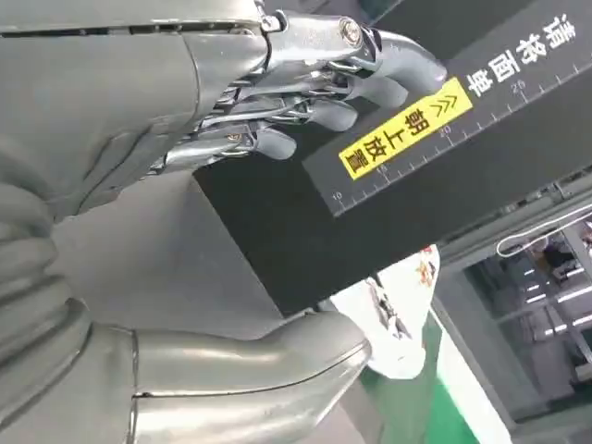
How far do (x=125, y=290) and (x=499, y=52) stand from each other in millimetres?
281

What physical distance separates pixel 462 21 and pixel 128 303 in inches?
10.94

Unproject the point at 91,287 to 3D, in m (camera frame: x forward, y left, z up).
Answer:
(0.245, 0.121, -0.039)

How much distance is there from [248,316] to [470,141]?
21.8 centimetres

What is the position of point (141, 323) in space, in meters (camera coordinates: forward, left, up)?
(0.259, 0.097, -0.064)

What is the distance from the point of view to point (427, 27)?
0.853 ft

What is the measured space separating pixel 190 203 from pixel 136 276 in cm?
9.3

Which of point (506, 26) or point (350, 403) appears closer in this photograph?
point (506, 26)

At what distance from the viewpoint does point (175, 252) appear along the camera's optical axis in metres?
0.309

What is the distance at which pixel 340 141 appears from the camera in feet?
0.998

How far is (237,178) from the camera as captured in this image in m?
0.354

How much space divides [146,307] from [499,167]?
25.1 cm

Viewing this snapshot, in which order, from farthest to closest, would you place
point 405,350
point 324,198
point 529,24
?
point 405,350 > point 324,198 > point 529,24

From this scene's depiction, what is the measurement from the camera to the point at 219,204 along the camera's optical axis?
0.368 meters

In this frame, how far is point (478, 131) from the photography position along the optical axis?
26.1cm

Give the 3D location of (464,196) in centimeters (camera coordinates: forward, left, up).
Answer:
(27.5, -11.9, 1.8)

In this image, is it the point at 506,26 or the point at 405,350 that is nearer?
the point at 506,26

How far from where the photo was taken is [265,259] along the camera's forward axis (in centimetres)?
36.1

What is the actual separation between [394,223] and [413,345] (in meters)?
0.233

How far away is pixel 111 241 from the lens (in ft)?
0.891

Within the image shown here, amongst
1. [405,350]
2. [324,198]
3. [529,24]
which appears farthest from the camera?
[405,350]

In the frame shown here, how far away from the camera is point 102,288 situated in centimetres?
25.1
